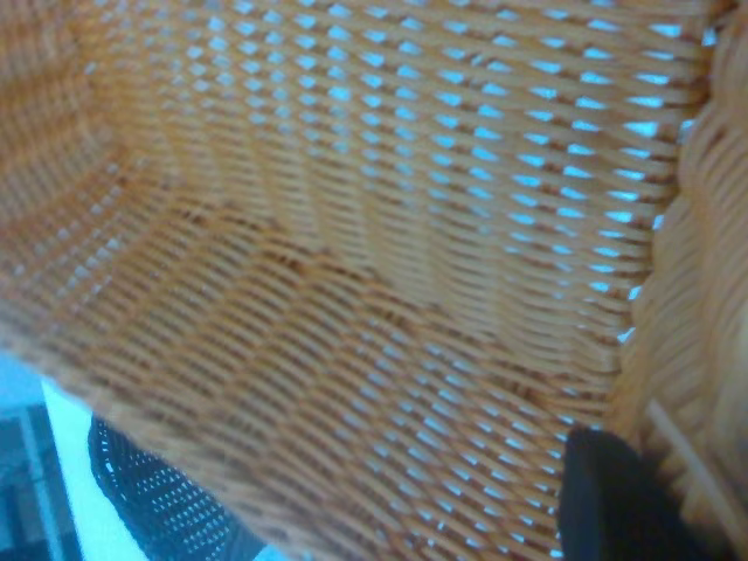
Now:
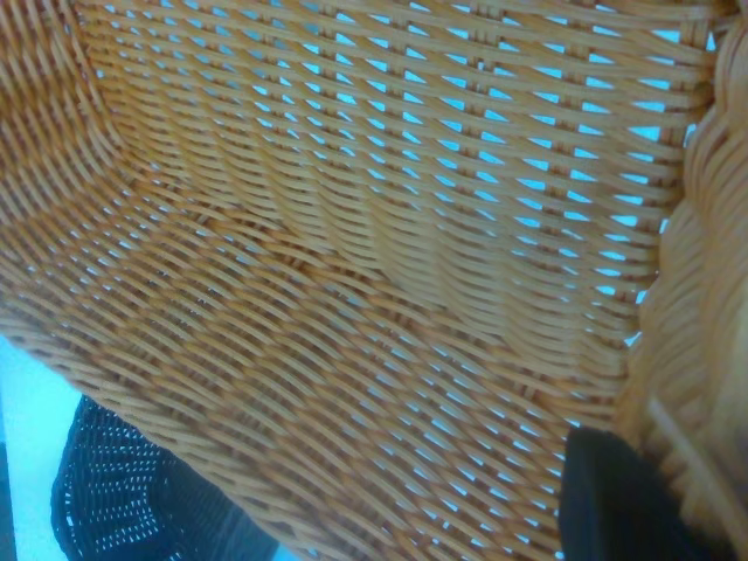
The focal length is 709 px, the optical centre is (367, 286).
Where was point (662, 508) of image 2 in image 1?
on the gripper
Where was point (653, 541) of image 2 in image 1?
on the gripper
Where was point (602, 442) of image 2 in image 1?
on the gripper
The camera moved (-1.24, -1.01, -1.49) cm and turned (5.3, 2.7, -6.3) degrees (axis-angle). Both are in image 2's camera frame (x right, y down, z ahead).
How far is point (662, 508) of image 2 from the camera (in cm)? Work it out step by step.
Match in image 1: it moves with the camera, so can't triangulate
Depth by eye: about 9.4 cm
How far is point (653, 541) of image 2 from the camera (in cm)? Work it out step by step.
Match in image 1: it moves with the camera, so can't triangulate
Depth by eye: about 8.7 cm
